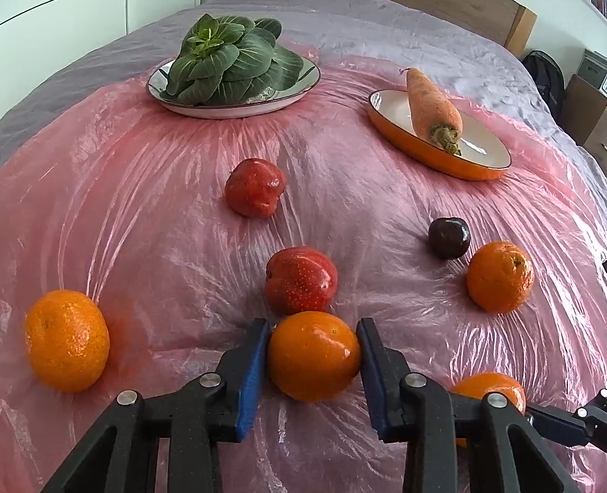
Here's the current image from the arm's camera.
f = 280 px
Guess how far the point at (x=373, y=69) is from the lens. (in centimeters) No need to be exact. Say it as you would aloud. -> Thirty-three centimetres
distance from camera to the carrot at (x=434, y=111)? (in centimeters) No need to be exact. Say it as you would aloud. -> Twenty-two centimetres
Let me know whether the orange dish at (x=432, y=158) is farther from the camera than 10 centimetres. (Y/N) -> Y
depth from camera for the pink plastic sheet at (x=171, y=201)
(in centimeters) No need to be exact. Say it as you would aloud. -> Fifteen centimetres
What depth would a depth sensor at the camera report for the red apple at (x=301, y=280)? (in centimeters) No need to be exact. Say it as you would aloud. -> Twelve centimetres
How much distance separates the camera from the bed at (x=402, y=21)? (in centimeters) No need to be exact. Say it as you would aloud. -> Seventy-six centimetres
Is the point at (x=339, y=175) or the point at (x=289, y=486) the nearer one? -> The point at (x=289, y=486)
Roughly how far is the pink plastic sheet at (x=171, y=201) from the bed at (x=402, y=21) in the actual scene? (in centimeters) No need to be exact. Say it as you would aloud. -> One hundred twelve centimetres
